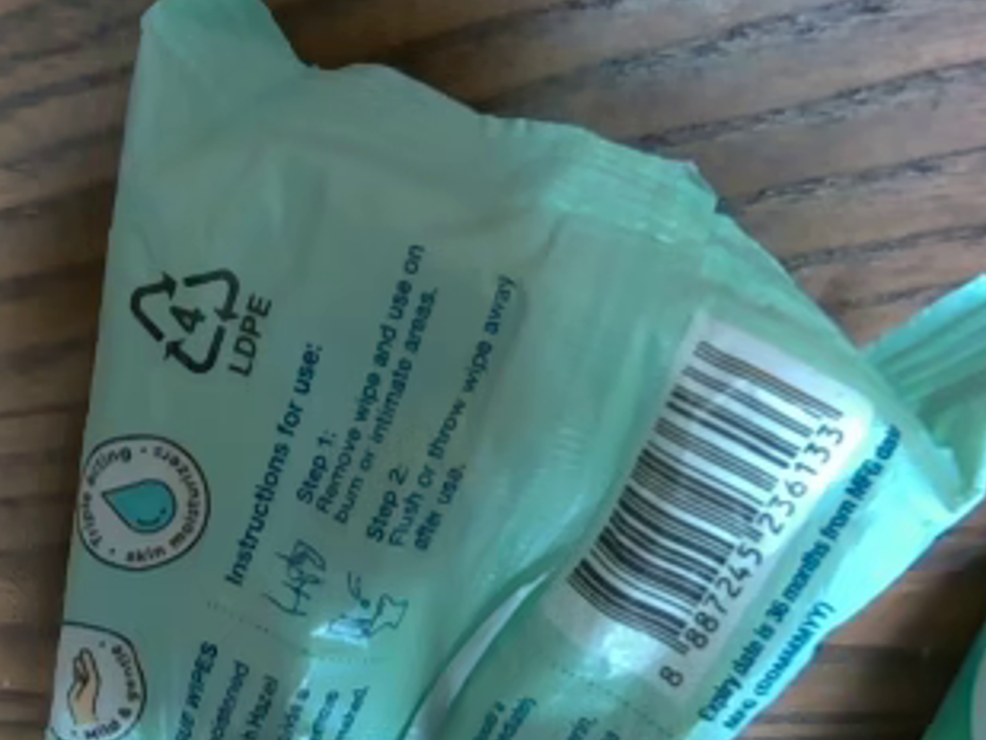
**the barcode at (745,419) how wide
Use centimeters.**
1.3 cm

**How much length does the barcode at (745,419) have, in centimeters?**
2.6 cm

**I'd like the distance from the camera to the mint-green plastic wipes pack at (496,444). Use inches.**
3.6 in

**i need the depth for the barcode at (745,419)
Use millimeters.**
88 mm

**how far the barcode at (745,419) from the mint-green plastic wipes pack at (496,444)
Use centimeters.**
2.1 cm

